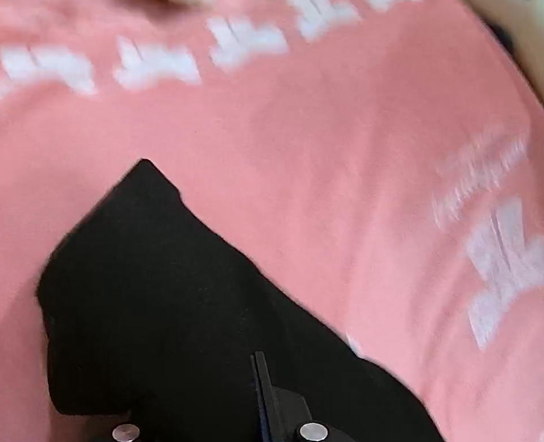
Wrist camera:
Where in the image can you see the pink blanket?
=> column 278, row 169
